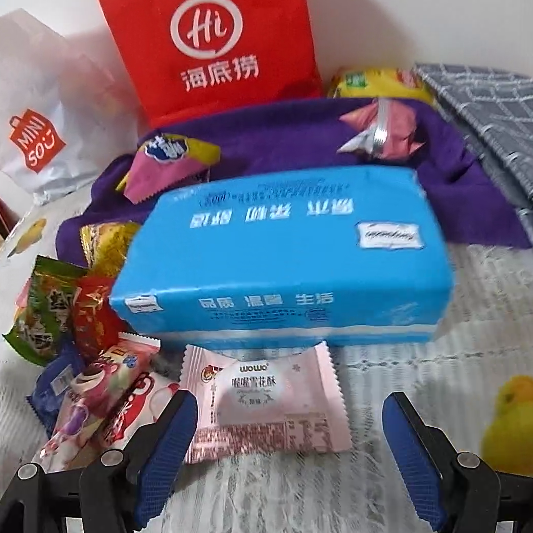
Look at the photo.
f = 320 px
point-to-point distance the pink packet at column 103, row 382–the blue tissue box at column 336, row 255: 5 in
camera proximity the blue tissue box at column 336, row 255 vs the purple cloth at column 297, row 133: the blue tissue box
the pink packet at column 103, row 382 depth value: 5 in
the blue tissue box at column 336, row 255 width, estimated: 4 in
